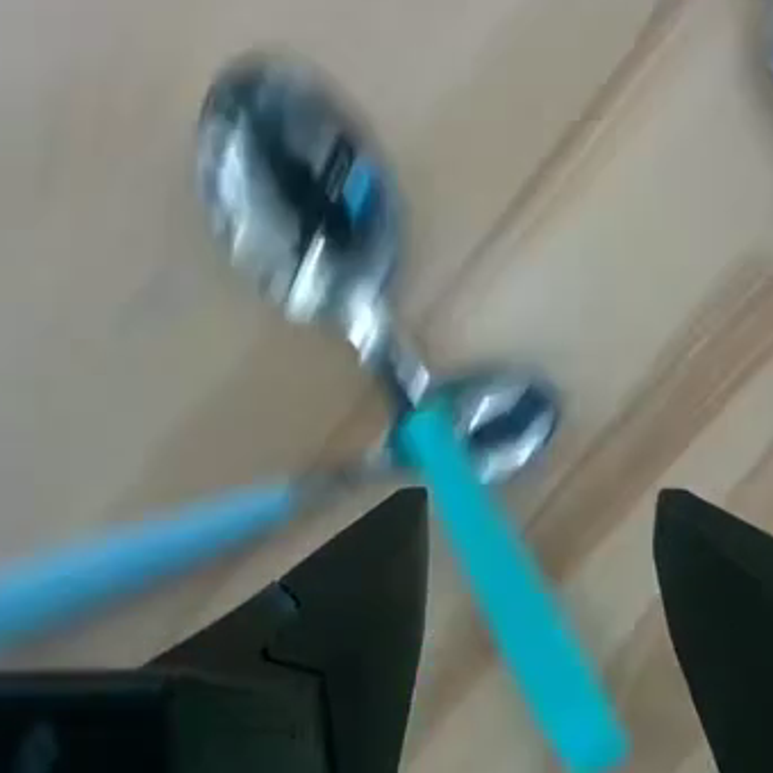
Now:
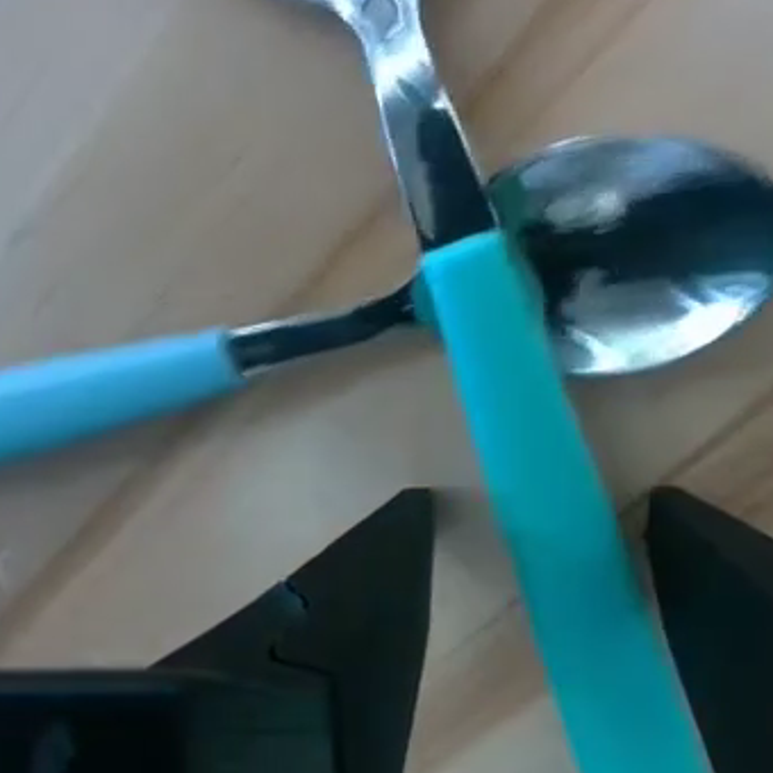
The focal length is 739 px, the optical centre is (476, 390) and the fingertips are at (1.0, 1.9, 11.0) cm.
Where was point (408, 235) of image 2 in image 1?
[369, 425]
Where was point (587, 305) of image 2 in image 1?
[482, 444]
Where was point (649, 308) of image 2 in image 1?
[506, 446]
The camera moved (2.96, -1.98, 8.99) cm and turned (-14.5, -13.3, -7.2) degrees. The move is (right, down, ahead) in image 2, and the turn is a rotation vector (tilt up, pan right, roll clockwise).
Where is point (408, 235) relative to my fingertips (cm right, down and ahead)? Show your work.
Match in image 1: (369, 425)
Lens distortion: small
Corrected for the turn = (369, 425) rotated by (14.5, 13.3, 7.2) degrees = (550, 233)
Disparity in x = 550 - 408 = 142 px
Pixels from centre = 550 - 476 = 74 px
Depth = (focal length * move right - pixels from centre * move ahead) / disparity = (739 * 2.96 - 74 * 8.99) / 142 = (2187.44 - 665.26) / 142 = 1522.18 / 142 = 10.7 cm
Right of the camera = (x - centre x) * depth / focal length = (408 - 476) * 10.7 / 739 = -1.0 cm
Down from the camera = (y - centre y) * depth / focal length = (235 - 390) * 10.7 / 739 = -2.2 cm
From the fingertips = (right, down, depth) - fingertips = (-1.0, -2.2, 10.7) - (1.0, 1.9, 11.0) = (-2.0, -4.1, -0.3) cm
If I closed now, would that point be between the fingertips? no
